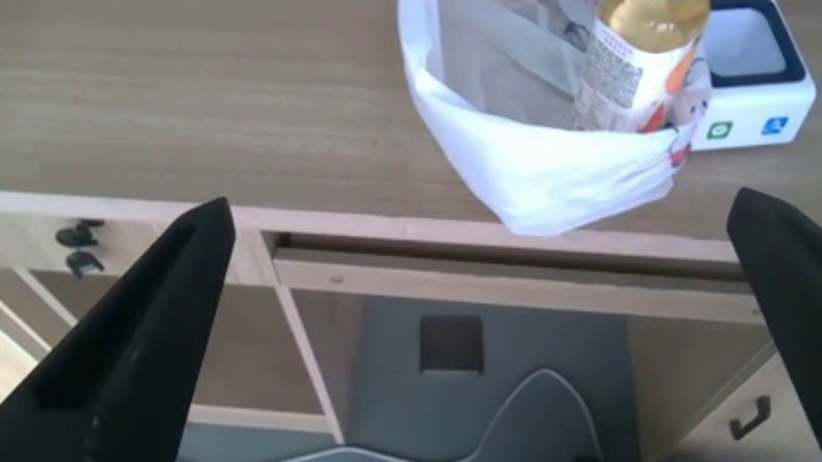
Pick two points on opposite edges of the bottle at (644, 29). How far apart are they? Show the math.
Physical span ≈ 6.0 cm
Opposite edges: (599, 15), (696, 47)
Span in pixels = √((696 − 599)² + (47 − 15)²) = 102 px
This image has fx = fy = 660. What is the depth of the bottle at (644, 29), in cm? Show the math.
Distance from the camera = focal length × physical span / span in pixels = 660 × 6.0 / 102 = 38.8 cm
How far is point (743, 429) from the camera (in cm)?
74.1
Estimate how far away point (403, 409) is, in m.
1.036
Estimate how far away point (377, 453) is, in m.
0.998
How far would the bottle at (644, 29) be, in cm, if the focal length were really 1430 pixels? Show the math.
Distance from the camera = focal length × physical span / span in pixels = 1430 × 6.0 / 102 = 84.1 cm
